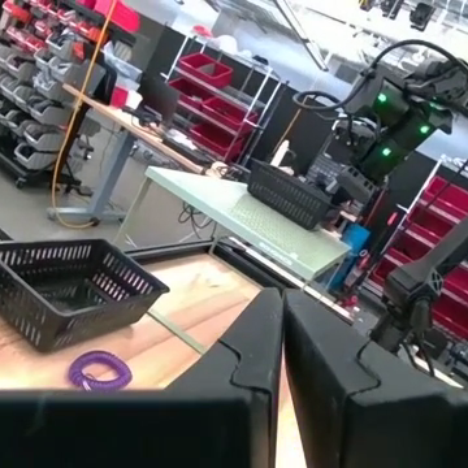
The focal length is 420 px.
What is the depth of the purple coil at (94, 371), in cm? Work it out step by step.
Actual span ~ 5.2 cm
Edges: (69, 371), (129, 371)
Span in pixels = 129 - 69 = 60 px
Distance = focal length * actual span / span in pixels = 420 * 5.2 / 60 = 36.4 cm
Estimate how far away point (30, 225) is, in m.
2.421
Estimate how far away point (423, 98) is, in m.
0.568
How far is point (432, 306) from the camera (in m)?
0.723
